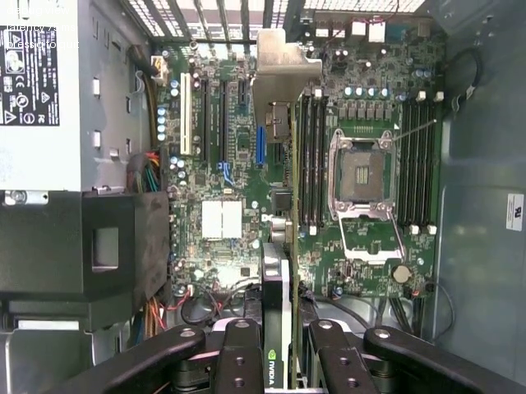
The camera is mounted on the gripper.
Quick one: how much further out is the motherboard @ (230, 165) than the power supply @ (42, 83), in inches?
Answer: 6
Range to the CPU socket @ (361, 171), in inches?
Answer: 14
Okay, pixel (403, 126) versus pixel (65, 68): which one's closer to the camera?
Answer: pixel (65, 68)
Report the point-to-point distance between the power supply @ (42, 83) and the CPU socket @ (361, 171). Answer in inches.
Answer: 12
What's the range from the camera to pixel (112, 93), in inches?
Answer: 10
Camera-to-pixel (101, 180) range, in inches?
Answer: 10
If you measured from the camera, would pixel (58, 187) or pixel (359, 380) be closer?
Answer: pixel (359, 380)
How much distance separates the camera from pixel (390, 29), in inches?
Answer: 14
